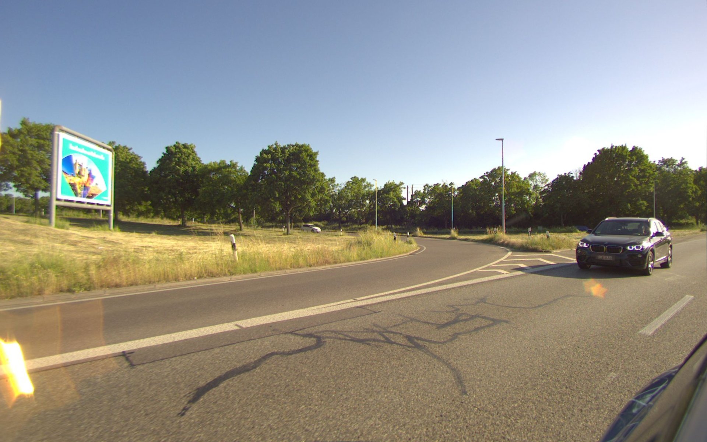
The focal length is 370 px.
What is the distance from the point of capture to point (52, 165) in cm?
2791

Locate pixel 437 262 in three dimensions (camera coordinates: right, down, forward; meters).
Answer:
(3.27, 1.60, 13.48)

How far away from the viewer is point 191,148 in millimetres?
63512

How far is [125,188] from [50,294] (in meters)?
60.8

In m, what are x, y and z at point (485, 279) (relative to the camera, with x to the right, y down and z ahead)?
(3.38, 1.48, 9.00)

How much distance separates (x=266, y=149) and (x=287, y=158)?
3610 millimetres

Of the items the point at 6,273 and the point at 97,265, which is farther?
the point at 97,265

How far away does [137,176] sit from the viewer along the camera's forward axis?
62.3 meters

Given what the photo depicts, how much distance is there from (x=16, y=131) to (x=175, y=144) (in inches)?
847

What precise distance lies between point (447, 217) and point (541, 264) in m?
68.8

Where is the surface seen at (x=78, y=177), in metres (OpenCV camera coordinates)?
(-22.91, -3.20, 31.01)

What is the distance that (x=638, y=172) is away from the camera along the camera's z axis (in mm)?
71459

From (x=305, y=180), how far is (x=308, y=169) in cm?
413

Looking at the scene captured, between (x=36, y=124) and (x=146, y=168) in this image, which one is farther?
(x=146, y=168)

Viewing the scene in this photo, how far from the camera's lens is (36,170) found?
176 feet

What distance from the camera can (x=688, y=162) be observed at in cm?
7521

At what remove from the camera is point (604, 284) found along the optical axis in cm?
818

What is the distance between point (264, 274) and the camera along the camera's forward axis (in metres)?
10.4

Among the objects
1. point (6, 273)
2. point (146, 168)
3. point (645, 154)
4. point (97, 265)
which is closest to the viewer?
point (6, 273)

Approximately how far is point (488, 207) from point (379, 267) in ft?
239

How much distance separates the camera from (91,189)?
3280cm

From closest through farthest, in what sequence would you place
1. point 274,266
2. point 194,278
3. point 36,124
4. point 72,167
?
point 194,278, point 274,266, point 72,167, point 36,124

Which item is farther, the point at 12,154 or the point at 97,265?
the point at 12,154
